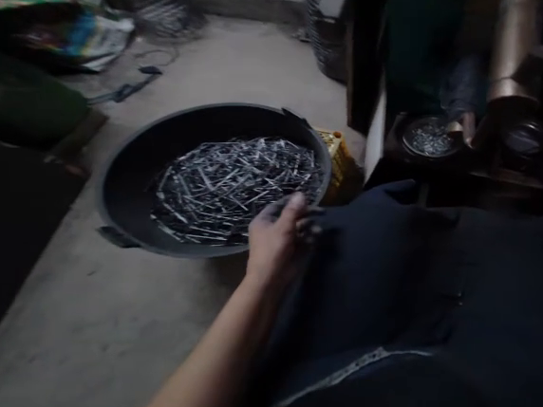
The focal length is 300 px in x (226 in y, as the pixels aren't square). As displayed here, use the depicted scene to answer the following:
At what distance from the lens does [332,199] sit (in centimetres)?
101.5

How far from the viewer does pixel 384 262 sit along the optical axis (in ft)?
1.40

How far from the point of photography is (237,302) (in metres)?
0.38

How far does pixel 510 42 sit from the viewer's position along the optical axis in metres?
0.16

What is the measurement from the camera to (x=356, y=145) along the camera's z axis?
3.404 feet

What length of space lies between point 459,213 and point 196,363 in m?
0.38

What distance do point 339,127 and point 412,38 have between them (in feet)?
2.08

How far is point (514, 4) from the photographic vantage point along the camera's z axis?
16.8 cm

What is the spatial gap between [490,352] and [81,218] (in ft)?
4.11

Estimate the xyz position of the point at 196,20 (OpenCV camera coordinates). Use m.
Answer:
(-0.292, -0.954, 1.313)

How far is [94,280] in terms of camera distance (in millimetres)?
1273

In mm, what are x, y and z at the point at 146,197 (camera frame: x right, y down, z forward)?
(-264, -28, 916)

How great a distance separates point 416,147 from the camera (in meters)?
0.74

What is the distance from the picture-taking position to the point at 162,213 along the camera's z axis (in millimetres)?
899

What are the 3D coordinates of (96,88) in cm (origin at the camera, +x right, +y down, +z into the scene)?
(-60.1, -58.2, 144.3)

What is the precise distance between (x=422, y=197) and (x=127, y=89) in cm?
115.7
